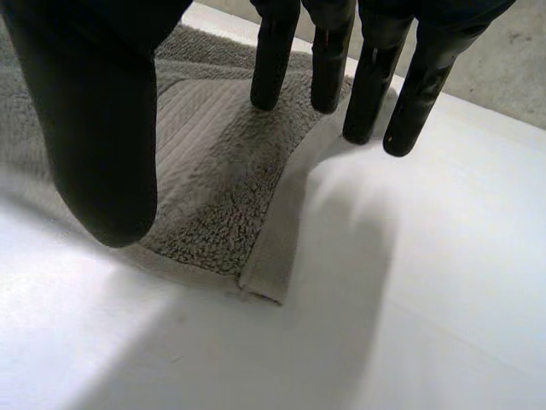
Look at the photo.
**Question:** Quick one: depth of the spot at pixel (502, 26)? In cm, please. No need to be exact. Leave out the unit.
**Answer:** 50

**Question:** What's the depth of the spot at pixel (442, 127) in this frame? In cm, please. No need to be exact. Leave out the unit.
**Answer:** 45

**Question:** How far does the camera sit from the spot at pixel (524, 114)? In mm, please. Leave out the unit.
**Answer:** 541

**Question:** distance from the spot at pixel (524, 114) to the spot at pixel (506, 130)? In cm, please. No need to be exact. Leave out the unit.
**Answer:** 8

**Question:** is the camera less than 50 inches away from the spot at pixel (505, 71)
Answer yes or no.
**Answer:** Yes.

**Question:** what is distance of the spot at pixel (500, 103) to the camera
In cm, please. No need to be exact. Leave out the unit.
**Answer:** 55

